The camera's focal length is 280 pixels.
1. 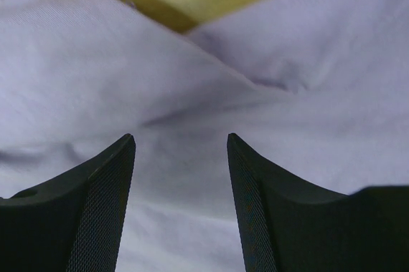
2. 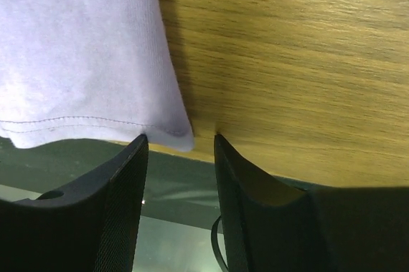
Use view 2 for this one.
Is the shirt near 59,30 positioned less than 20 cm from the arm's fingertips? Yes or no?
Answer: Yes
